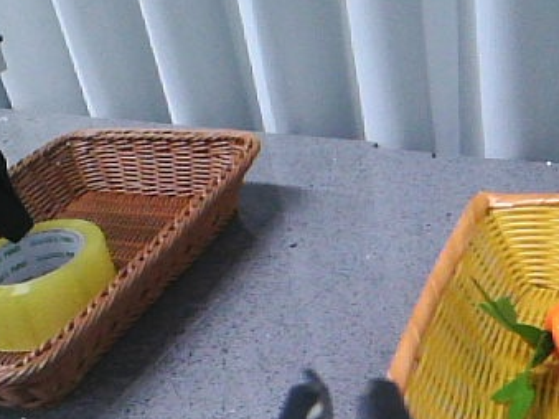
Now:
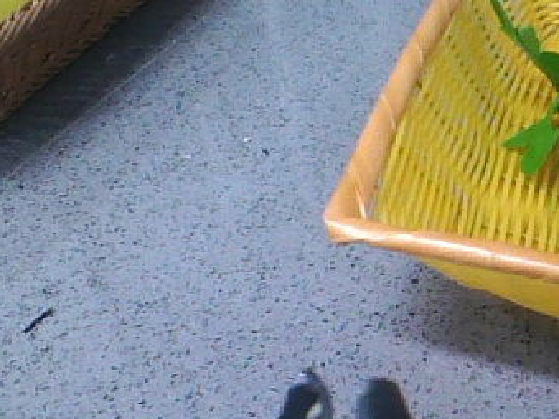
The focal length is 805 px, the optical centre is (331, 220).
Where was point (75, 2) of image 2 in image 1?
[140, 281]
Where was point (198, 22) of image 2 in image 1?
[236, 281]
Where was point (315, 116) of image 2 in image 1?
[337, 369]
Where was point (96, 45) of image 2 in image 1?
[153, 306]
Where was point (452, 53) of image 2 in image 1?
[444, 326]
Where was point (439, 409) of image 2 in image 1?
out of view
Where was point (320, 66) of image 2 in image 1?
[339, 321]
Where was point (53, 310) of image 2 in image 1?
out of view
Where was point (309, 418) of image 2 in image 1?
on the gripper
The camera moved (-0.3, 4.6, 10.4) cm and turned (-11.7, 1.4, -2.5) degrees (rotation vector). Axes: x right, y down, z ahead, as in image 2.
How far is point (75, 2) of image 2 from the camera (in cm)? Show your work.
Same point in image 1: (140, 281)
Lens distortion: small
With the camera's turn undone = (140, 281) rotated by (11.7, -1.4, 2.5) degrees = (119, 107)
Disparity in y = 107 - 2 = 105 px
Pixels from centre = 107 - 220 = -113 px
Depth = (focal length * move down - pixels from centre * move ahead) / disparity = (805 * 4.6 - (-113) * 10.4) / 105 = (3703 - (-1175.2)) / 105 = 4878.2 / 105 = 46.5 cm
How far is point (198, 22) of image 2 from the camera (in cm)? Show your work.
Same point in image 1: (236, 281)
Lens distortion: small
With the camera's turn undone = (236, 281) rotated by (11.7, -1.4, 2.5) degrees = (216, 111)
Disparity in y = 111 - 22 = 89 px
Pixels from centre = 111 - 220 = -109 px
Depth = (focal length * move down - pixels from centre * move ahead) / disparity = (805 * 4.6 - (-109) * 10.4) / 89 = (3703 - (-1133.6)) / 89 = 4836.6 / 89 = 54.3 cm
